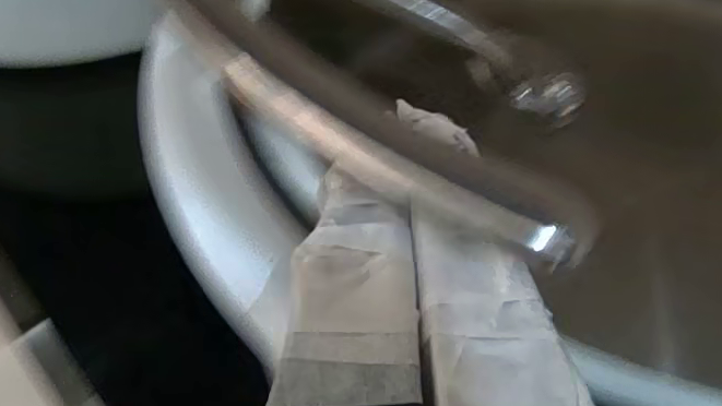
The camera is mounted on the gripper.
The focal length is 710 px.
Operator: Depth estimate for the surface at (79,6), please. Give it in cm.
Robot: 37.1
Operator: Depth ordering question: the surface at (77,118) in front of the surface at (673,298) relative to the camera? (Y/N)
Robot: N
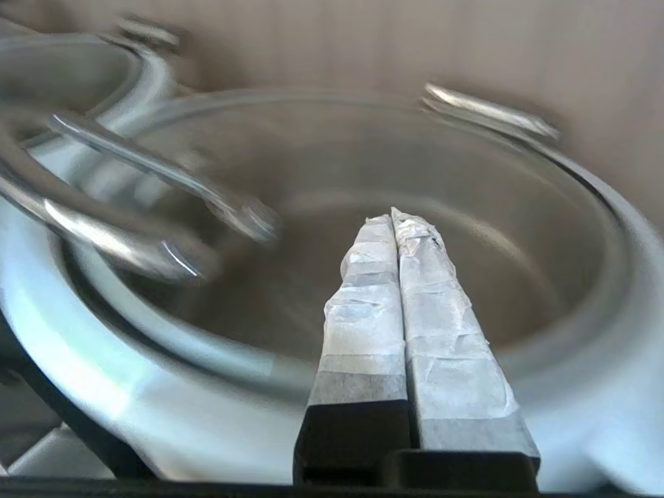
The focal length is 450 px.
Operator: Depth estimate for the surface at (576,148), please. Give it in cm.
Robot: 36.6
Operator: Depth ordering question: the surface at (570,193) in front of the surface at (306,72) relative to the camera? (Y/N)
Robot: Y
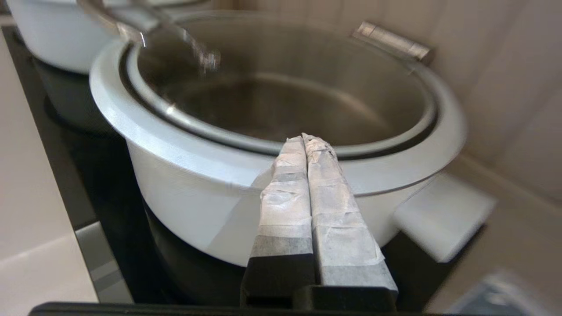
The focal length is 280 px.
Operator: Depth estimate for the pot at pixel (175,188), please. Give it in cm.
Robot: 19.8
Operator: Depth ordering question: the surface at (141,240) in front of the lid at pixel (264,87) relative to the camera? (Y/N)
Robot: Y
